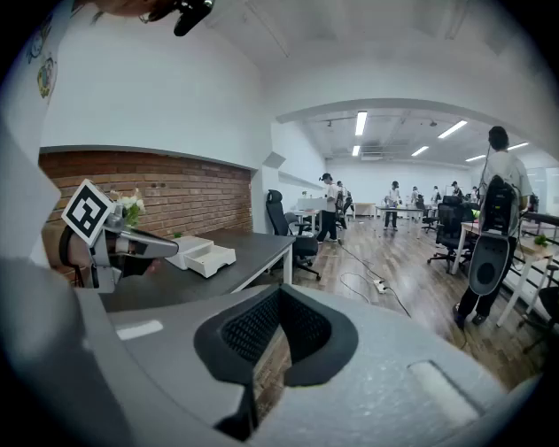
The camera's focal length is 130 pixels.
Which is the closer of the two, the box @ 202,256 or point 239,273?
Answer: point 239,273
Which is the closer of the two, point 162,269 or point 305,206?
Answer: point 162,269
Which is the closer of the two, point 298,129 or point 356,284?
Answer: point 356,284
Which is the closer of the two, point 258,250 or point 202,227?
Answer: point 258,250
